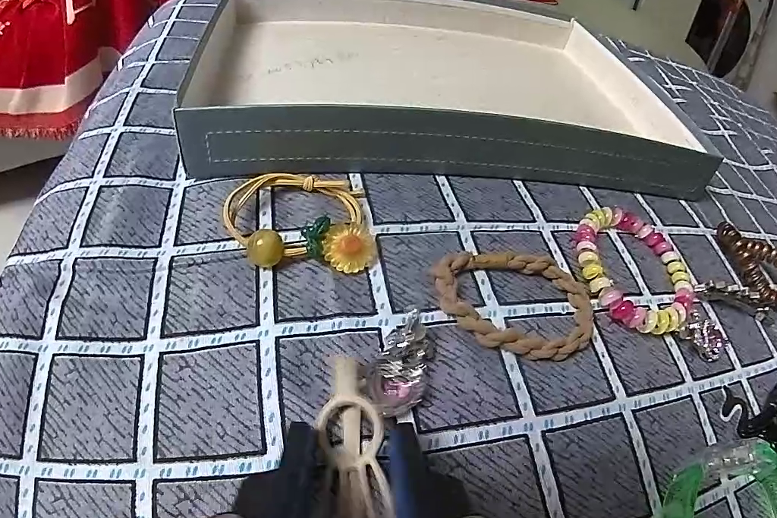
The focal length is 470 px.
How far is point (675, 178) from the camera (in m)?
0.210
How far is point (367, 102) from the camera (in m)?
0.233
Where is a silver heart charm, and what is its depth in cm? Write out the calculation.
Position in the image: (403, 371)
Edge pixels: (382, 346), (428, 386)
Apparent size = sqrt((428 - 382)**2 + (386 - 346)**2) = 61 px
Actual size ~ 1.9 cm
Depth = focal length * actual size / apparent size = 470 * 1.9 / 61 = 14.6 cm
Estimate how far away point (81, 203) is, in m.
0.174
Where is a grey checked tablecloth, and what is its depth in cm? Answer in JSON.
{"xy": [134, 390], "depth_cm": 13.5}
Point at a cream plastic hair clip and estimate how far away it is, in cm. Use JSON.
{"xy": [350, 460], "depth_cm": 12.6}
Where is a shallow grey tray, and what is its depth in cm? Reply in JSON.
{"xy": [423, 153], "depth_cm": 19.5}
